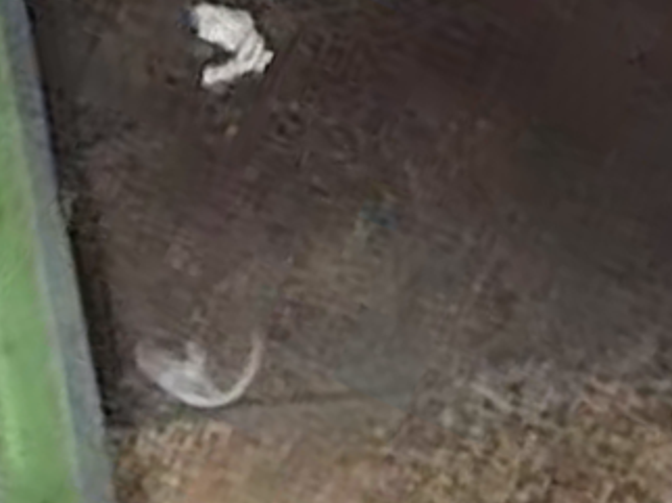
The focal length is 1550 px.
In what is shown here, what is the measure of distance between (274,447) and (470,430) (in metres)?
0.043

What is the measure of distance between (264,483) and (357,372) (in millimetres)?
33

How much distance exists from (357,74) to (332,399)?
9.0cm

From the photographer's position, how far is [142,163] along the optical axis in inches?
14.67

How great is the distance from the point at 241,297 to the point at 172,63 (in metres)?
0.068

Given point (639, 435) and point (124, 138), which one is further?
point (124, 138)

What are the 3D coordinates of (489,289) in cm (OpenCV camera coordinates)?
(3.6, 0.9, 36.0)

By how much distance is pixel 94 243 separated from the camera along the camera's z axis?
0.358 m

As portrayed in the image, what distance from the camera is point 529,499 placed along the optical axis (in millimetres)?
333

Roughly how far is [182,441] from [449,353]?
0.063 m

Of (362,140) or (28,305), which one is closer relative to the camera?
(28,305)

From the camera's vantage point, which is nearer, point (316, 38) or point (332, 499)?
point (332, 499)

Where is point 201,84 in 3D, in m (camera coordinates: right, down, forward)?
(-0.034, -0.042, 0.386)

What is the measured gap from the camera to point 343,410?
345 mm

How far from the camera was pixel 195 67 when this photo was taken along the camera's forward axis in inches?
15.29

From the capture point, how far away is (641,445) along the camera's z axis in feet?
1.109

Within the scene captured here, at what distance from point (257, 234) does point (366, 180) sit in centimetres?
3.0

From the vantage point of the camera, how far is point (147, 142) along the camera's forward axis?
37.6 cm

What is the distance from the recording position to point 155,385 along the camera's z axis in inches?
13.60

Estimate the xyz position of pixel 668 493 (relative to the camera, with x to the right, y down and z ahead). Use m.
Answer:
(0.072, 0.052, 0.333)

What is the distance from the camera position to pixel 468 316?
35.6cm
